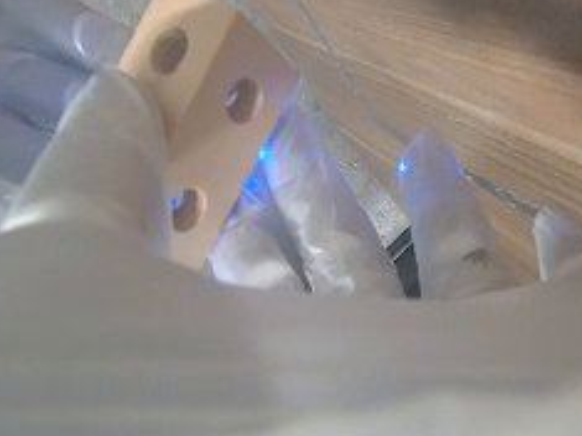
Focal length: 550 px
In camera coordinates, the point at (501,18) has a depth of 24 cm.
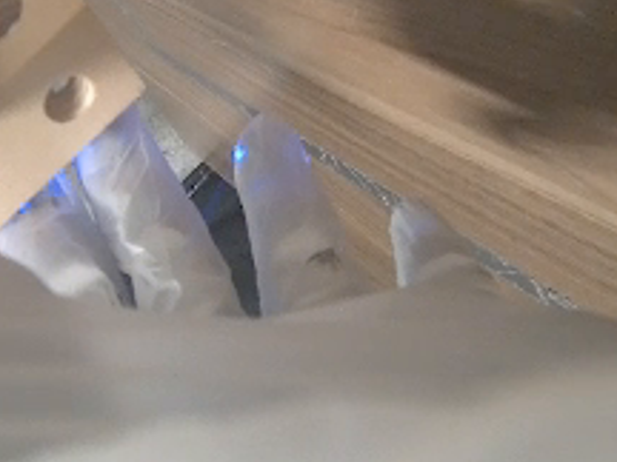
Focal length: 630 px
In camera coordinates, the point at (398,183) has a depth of 34 cm.
